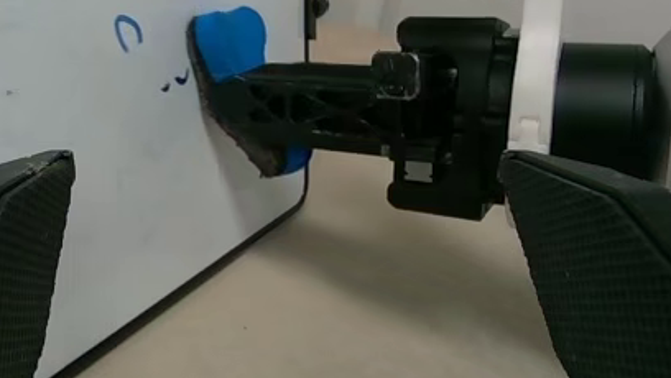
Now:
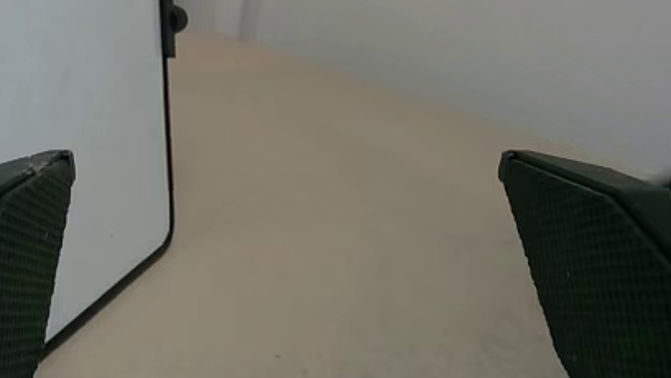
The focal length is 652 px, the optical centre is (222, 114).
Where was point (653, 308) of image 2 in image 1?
on the gripper
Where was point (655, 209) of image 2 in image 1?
on the gripper
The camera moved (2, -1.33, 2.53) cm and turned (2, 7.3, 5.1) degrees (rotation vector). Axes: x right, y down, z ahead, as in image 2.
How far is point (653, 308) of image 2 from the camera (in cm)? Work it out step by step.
In image 1: it moves with the camera, so can't triangulate
Estimated depth ≈ 6.7 cm
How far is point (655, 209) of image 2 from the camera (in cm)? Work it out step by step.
In image 1: it moves with the camera, so can't triangulate
Estimated depth ≈ 7.3 cm
